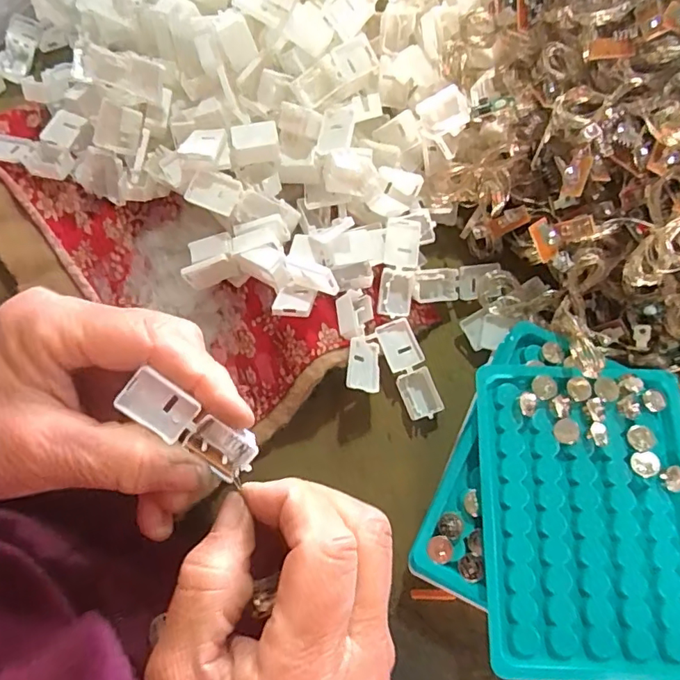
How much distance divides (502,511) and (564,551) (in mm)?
30

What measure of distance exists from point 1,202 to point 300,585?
0.29 metres

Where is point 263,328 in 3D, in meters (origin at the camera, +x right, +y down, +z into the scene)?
(-0.041, -0.006, 0.283)

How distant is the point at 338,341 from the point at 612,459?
14.1 centimetres

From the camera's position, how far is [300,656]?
15.9 centimetres

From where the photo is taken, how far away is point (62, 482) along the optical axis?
7.32 inches

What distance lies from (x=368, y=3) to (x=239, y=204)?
140 millimetres

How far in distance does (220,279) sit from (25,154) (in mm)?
151

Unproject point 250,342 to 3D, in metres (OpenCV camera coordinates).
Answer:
(-0.049, 0.001, 0.286)

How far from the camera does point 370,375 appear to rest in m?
0.28

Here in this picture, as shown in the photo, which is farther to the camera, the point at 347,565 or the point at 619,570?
the point at 619,570

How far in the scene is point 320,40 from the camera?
11.47 inches

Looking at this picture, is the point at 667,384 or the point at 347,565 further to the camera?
the point at 667,384

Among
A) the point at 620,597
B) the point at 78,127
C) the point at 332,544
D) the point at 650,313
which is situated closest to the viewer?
the point at 332,544

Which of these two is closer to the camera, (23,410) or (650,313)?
(23,410)

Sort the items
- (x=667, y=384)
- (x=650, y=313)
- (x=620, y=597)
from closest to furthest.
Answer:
(x=620, y=597) < (x=667, y=384) < (x=650, y=313)

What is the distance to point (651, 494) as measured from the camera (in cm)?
23.7

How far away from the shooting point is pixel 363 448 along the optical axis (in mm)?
287

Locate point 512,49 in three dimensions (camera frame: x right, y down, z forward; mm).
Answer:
(99, -166, 300)

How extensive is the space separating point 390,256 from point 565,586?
18.0 centimetres

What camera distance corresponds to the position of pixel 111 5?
1.029 ft

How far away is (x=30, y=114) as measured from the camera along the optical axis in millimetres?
342

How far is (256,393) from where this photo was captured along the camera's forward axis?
0.28 m
